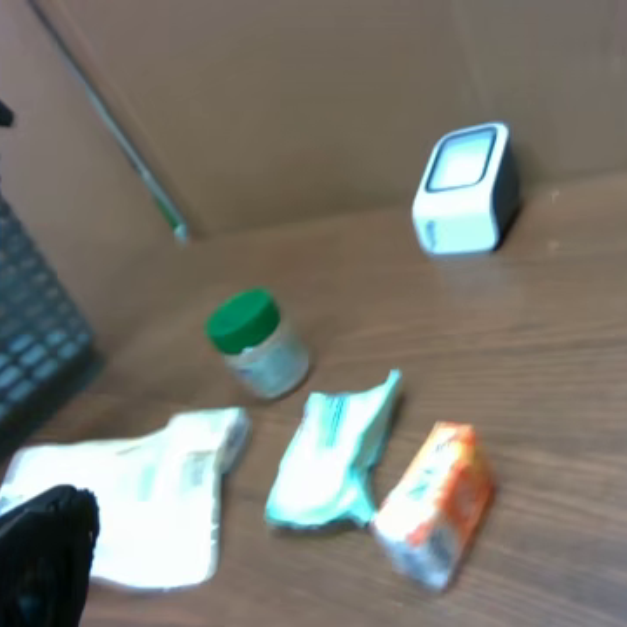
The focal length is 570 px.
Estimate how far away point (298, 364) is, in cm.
51.1
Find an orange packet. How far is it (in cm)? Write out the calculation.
Location: (436, 504)
Opposite edges: (401, 570), (475, 434)
Span in pixels = √((475 − 401)² + (570 − 434)²) = 155 px
Real span ≈ 8.3 cm
Depth = focal length × real span / span in pixels = 570 × 8.3 / 155 = 30.5 cm
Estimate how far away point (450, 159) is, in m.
0.596
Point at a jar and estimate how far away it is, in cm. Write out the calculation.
Location: (249, 333)
Opposite edges: (228, 300), (289, 391)
Span in pixels = √((289 − 228)² + (391 − 300)²) = 110 px
Real span ≈ 9.8 cm
Depth = focal length × real span / span in pixels = 570 × 9.8 / 110 = 50.8 cm
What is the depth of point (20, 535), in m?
0.076
